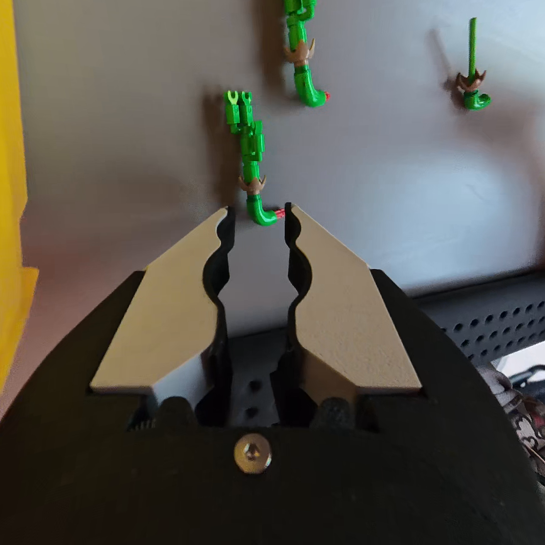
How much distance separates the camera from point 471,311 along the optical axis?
0.919 feet

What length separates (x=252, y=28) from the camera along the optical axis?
0.126m

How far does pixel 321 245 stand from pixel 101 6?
11.9 cm

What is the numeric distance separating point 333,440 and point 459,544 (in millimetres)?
19

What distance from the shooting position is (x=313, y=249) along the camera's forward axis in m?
0.104

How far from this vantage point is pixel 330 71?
5.90 inches

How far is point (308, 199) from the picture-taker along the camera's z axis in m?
0.182

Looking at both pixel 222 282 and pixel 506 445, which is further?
pixel 222 282

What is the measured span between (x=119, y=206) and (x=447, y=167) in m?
0.216

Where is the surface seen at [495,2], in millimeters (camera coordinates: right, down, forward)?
(133, -161, 171)

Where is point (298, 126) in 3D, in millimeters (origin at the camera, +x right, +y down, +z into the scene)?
(14, -78, 157)

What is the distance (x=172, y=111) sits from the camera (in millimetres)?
129

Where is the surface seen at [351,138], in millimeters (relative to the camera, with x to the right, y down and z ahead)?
(46, -79, 174)

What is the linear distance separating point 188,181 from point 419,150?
0.153 m

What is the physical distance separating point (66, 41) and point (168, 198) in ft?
0.231

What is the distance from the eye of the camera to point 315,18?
135 mm

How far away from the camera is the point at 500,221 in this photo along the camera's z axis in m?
0.279

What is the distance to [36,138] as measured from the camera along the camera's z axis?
113mm

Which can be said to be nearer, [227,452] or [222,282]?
[227,452]
